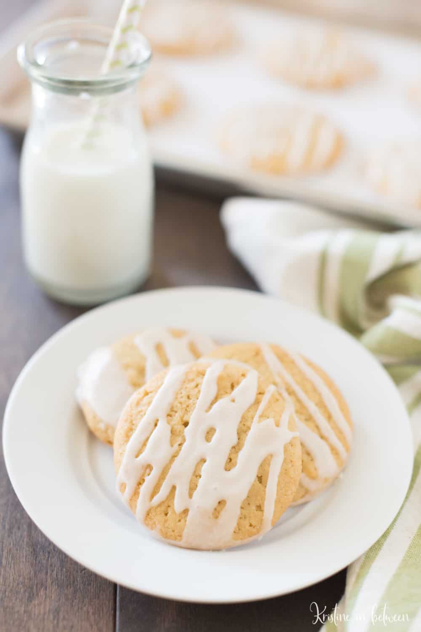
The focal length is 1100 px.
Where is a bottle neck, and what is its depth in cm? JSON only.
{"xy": [84, 109], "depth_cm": 52.9}
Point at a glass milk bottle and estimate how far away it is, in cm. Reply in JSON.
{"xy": [86, 166], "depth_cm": 52.5}
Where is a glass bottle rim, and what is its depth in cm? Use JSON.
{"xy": [71, 39], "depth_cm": 53.0}
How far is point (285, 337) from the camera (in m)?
0.524
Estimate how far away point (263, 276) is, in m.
0.579
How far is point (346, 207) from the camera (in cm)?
60.8
